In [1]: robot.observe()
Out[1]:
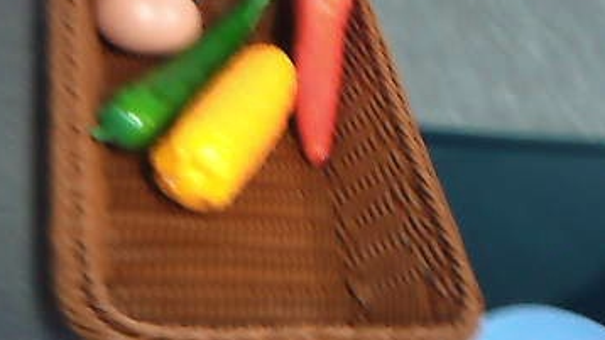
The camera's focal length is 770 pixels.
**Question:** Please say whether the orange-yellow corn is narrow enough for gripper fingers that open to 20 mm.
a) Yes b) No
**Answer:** b)

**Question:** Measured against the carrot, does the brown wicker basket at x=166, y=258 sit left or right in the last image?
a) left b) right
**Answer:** a)

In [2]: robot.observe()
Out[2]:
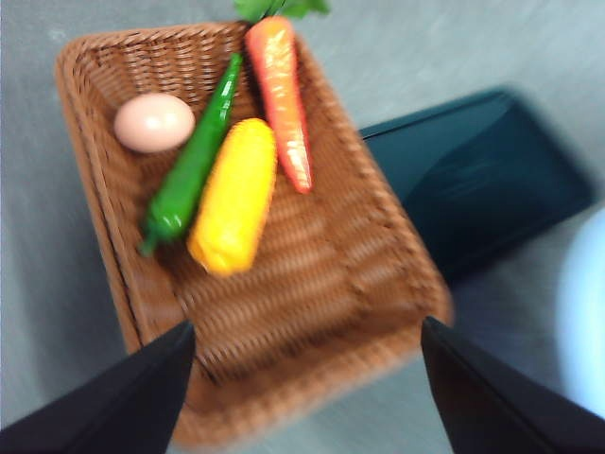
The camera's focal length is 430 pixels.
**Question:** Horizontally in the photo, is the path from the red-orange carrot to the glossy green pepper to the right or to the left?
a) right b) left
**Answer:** b)

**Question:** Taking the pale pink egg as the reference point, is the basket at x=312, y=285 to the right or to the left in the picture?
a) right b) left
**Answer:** a)

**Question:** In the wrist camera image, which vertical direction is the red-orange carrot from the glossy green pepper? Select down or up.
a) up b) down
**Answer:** a)

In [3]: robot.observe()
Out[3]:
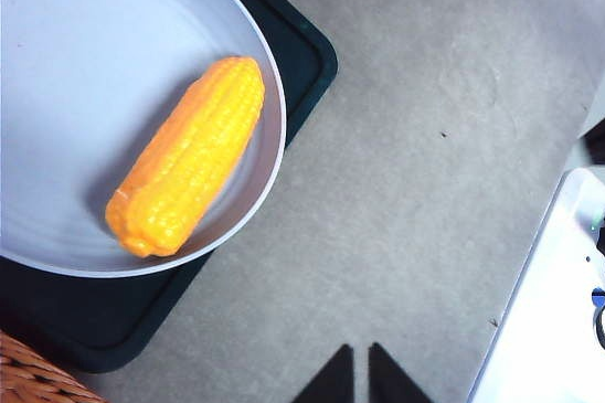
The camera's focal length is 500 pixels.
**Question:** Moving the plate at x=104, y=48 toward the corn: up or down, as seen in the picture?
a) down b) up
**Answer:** a)

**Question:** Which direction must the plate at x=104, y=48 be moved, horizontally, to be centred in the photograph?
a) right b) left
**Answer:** a)

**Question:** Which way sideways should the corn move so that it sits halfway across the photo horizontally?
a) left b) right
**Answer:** b)

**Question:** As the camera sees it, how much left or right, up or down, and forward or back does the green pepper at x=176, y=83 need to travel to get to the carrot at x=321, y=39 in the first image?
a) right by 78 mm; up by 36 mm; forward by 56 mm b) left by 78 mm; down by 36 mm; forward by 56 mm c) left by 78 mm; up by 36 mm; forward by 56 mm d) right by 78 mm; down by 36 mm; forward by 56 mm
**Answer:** a)

